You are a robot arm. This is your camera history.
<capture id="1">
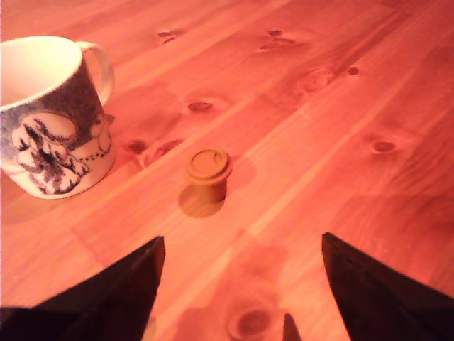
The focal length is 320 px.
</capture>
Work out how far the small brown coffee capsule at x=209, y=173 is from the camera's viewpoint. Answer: 18.9 cm.
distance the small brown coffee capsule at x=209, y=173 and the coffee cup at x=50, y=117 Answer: 9.3 cm.
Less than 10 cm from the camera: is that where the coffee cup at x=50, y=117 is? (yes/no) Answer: No.
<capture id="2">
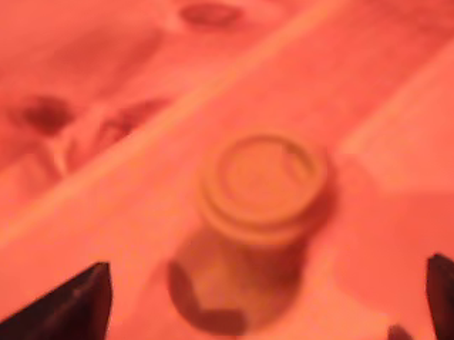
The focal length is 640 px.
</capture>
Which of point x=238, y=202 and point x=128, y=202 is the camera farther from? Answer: Point x=128, y=202.
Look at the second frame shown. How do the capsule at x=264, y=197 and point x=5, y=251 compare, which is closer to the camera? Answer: The capsule at x=264, y=197.
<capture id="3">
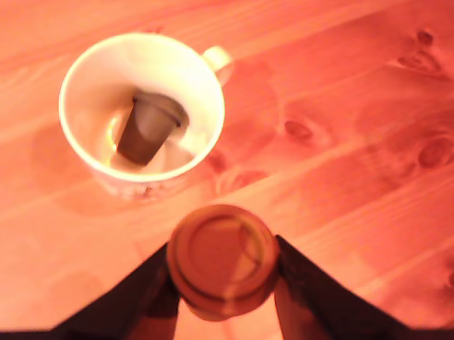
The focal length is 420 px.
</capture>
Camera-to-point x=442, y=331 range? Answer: 5.5 cm.
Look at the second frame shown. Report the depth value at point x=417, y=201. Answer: 16.6 cm.
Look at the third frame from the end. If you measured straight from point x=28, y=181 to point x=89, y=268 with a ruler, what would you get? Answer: 7.2 cm.
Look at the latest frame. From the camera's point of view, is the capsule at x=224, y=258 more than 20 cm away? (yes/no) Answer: No.
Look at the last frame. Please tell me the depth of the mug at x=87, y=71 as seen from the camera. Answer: 21.6 cm.
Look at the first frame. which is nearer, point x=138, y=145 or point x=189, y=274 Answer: Point x=189, y=274.
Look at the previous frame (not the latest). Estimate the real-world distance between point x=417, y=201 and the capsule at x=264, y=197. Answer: 5.7 cm.
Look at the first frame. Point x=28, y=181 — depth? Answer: 20.8 cm.
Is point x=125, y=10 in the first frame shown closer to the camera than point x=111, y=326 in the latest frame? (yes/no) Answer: No.
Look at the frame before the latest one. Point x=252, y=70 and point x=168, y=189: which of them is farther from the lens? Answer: Point x=252, y=70.
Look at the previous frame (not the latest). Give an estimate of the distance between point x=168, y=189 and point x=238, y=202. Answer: 4.6 cm.
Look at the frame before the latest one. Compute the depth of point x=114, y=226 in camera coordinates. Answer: 16.3 cm.
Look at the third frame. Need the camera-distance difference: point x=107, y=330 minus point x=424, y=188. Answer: -24.3 cm.
